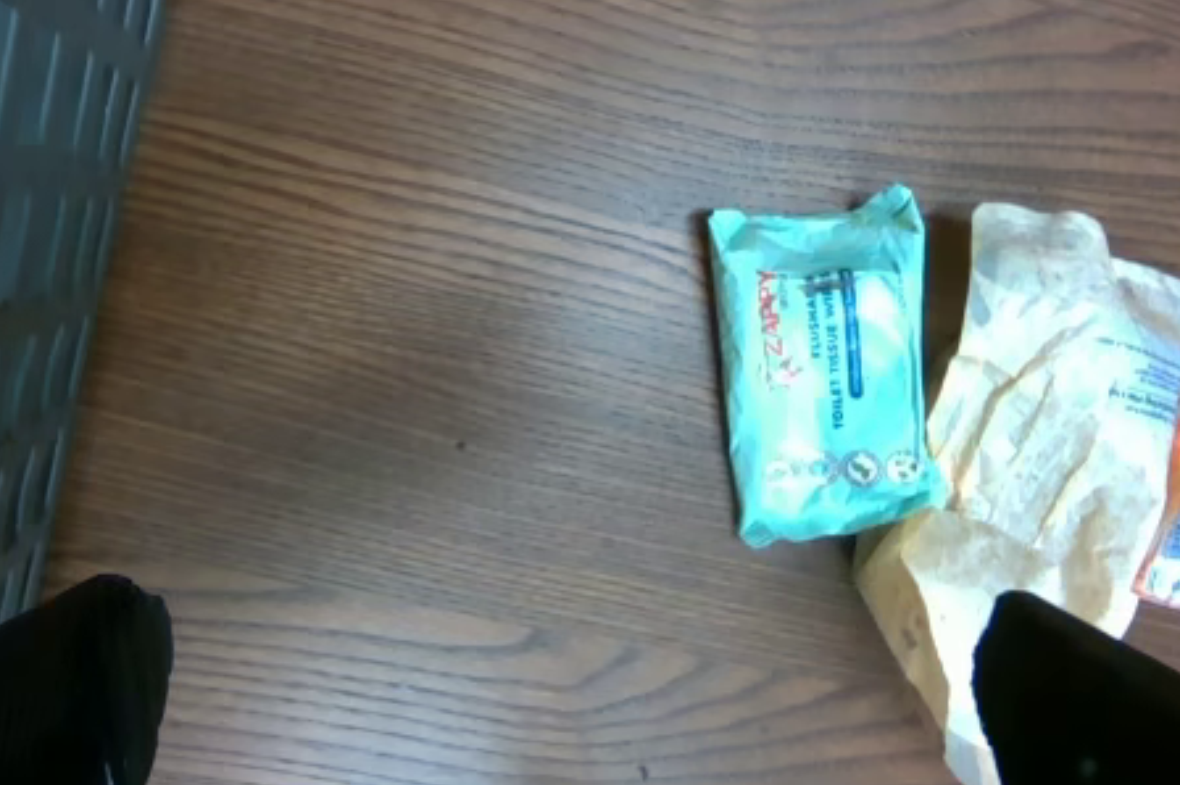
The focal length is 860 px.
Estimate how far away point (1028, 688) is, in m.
0.086
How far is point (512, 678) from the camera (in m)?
0.334
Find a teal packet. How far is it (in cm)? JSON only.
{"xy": [815, 272], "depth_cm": 30.6}
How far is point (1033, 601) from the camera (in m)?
0.088
